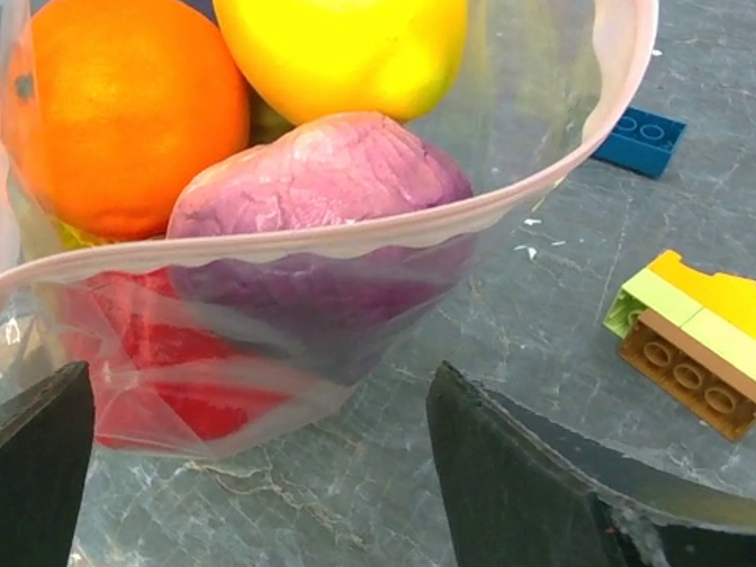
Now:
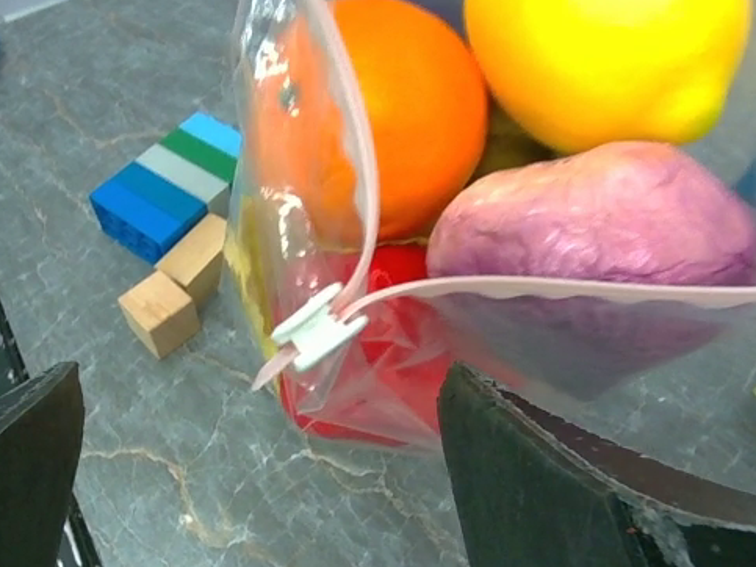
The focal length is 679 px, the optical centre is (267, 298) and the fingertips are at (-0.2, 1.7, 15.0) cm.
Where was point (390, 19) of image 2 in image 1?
[124, 5]
